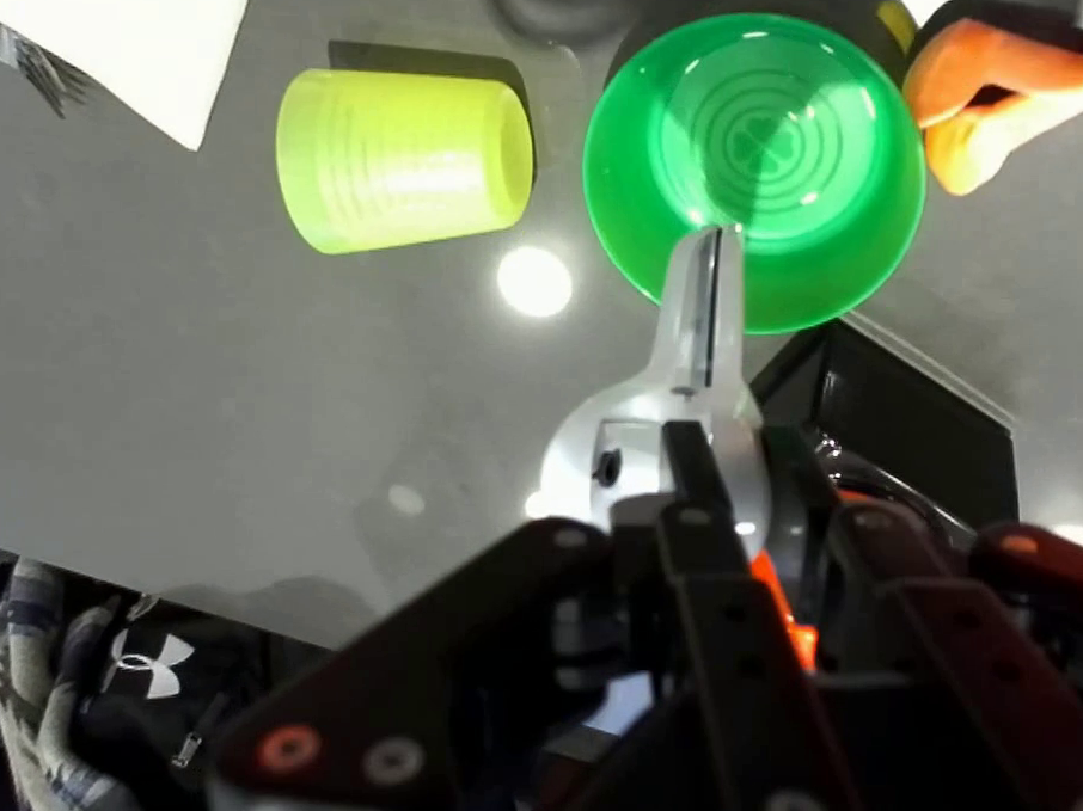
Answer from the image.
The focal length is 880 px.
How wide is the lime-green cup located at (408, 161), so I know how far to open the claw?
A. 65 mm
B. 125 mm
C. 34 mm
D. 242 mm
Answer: A
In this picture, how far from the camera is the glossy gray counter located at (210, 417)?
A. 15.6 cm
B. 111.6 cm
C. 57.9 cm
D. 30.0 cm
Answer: C
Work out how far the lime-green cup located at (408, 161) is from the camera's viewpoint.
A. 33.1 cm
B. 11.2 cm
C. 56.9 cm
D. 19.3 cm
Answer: A
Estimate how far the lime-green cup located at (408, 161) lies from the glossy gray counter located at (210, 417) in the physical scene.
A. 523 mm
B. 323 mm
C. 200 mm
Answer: B
